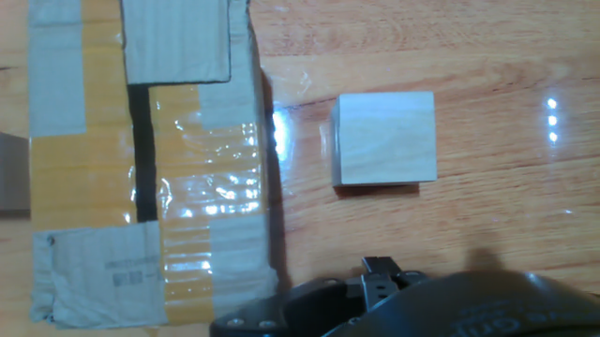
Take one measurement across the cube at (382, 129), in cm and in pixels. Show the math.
Physical size: about 5.8 cm
Opposite edges: (382, 92), (384, 184)
Size in pixels = sqrt((384 - 382)^2 + (184 - 92)^2) = 92 px
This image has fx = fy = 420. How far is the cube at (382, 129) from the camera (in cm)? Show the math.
Depth = focal length * physical size / size in pixels = 420 * 5.8 / 92 = 26.5 cm
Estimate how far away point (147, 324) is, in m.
0.200
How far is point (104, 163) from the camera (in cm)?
20.3
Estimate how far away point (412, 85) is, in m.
0.332
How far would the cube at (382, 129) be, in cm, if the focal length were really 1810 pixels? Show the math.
Depth = focal length * physical size / size in pixels = 1810 * 5.8 / 92 = 114.1 cm
